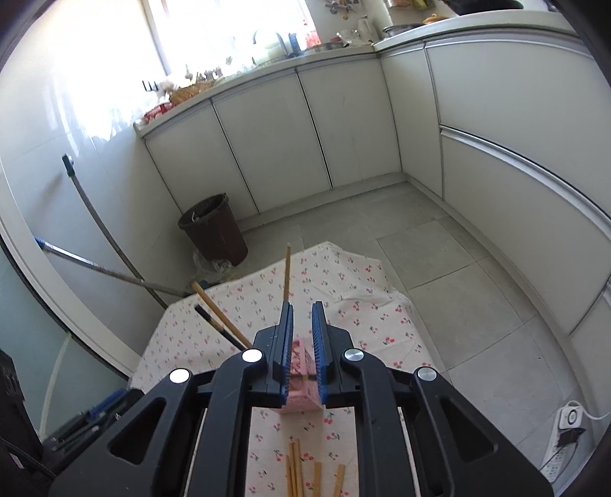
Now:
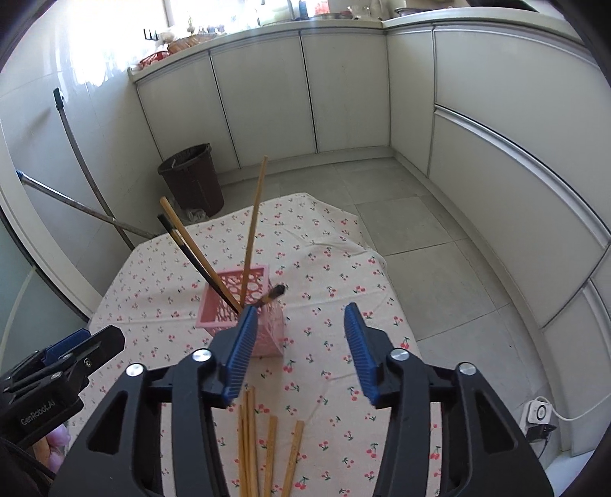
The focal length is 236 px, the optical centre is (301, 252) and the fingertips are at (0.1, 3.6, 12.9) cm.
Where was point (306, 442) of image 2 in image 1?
[348, 481]
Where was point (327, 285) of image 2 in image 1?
[358, 339]
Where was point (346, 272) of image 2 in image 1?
[375, 324]
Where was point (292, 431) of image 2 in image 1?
[335, 473]
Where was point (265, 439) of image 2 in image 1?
[311, 481]
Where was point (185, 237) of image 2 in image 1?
[215, 311]
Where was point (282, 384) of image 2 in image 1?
[323, 434]
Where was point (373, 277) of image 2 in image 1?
[401, 326]
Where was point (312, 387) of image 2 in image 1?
[351, 435]
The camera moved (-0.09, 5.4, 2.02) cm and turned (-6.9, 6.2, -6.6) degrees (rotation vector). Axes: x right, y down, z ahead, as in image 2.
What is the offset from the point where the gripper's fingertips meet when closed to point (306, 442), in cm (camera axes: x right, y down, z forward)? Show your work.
In image 1: (348, 481)
Lens distortion: too large to triangulate
Depth ≈ 20.0 cm
Right of the camera ≈ 0.6 cm
Down from the camera ≈ 21.1 cm
From the fingertips = (right, down, depth) - fingertips = (0.6, 21.1, 20.0) - (0.1, 3.6, 12.9) = (0.5, 17.5, 7.1) cm
If I closed now, would that point be between the fingertips? no
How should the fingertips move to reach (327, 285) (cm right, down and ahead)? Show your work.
In image 1: (358, 339)
Lens distortion: too large to triangulate
Depth ≈ 35.3 cm
Right of the camera = (x - centre x) × depth / focal length = (327 - 301) × 35.3 / 236 = 3.9 cm
Down from the camera = (y - centre y) × depth / focal length = (285 - 252) × 35.3 / 236 = 4.9 cm
From the fingertips = (right, down, depth) - fingertips = (3.9, 4.9, 35.3) - (0.1, 3.6, 12.9) = (3.8, 1.3, 22.4) cm
If I closed now, would that point be between the fingertips? no
